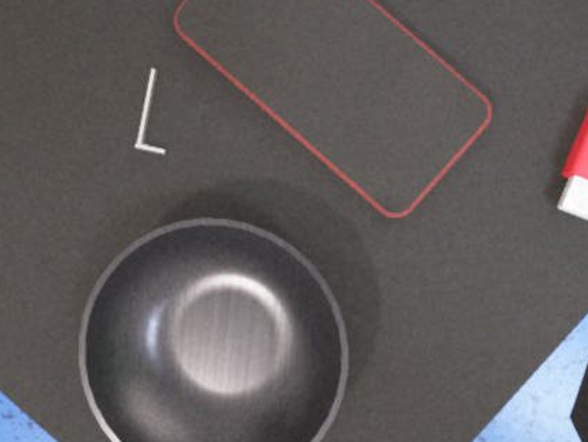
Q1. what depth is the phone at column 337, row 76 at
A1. 10.5 in

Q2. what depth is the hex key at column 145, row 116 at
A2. 11.1 in

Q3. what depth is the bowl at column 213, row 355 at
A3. 11.0 in

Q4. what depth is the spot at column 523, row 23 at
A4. 10.3 in

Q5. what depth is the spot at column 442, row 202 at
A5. 10.5 in

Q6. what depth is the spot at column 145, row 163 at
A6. 11.3 in

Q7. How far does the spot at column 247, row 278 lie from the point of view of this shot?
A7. 10.9 in

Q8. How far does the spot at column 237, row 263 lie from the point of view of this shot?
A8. 10.7 in

